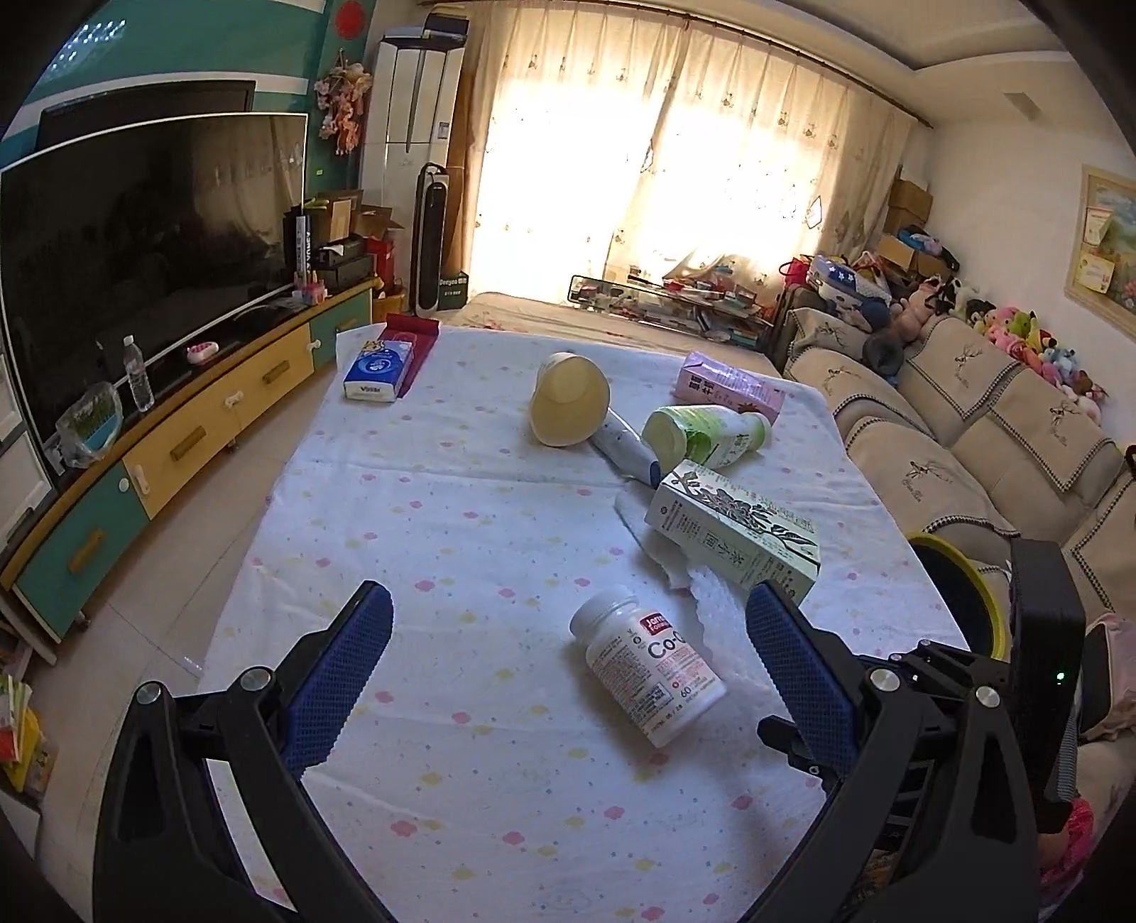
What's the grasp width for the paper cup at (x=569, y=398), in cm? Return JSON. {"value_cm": 6.3}
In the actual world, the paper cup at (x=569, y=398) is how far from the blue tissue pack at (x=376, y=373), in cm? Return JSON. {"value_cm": 18.9}
